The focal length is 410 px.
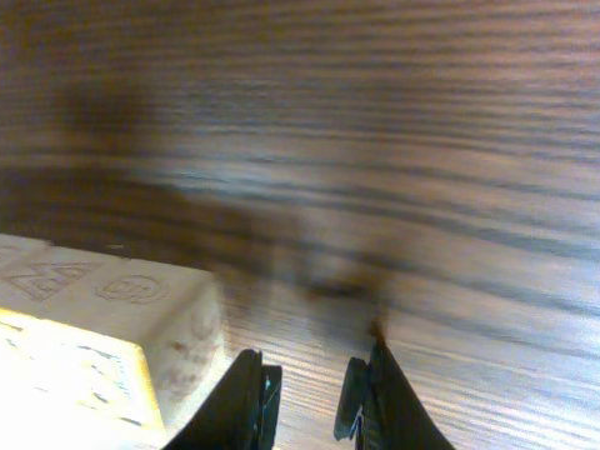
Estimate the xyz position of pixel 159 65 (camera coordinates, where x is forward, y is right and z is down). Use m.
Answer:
(0.088, -0.031, -0.035)

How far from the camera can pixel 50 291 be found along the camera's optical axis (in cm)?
9.9

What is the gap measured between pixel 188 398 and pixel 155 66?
7.8cm

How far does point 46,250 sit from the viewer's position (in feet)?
0.395

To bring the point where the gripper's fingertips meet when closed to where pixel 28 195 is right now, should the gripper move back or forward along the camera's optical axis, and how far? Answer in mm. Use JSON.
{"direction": "forward", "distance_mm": 26}

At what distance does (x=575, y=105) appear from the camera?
0.213 feet

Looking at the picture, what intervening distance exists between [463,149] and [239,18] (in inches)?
1.92

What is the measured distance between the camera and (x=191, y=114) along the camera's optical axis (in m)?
0.090

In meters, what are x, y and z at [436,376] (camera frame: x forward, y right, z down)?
(0.094, 0.031, 0.035)

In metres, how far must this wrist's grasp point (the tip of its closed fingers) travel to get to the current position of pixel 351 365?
0.016

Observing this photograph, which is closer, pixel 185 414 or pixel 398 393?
pixel 398 393

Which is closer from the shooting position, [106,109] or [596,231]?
[596,231]

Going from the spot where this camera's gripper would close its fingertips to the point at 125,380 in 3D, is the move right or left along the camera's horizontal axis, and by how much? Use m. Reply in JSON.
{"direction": "left", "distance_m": 0.035}

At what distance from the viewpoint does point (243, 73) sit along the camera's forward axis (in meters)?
0.082

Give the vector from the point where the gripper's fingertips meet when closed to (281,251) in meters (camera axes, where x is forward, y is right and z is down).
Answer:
(0.001, -0.001, -0.028)

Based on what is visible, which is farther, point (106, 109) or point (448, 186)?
point (106, 109)

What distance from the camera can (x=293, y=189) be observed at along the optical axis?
8.8cm

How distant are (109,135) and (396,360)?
89mm

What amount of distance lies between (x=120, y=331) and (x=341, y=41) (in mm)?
73

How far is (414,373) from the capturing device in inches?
3.79

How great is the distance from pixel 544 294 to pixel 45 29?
0.408ft

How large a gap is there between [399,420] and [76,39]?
0.105 m

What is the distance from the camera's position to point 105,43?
90 millimetres

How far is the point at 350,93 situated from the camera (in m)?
0.076

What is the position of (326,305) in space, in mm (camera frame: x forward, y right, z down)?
(97, 6, 19)
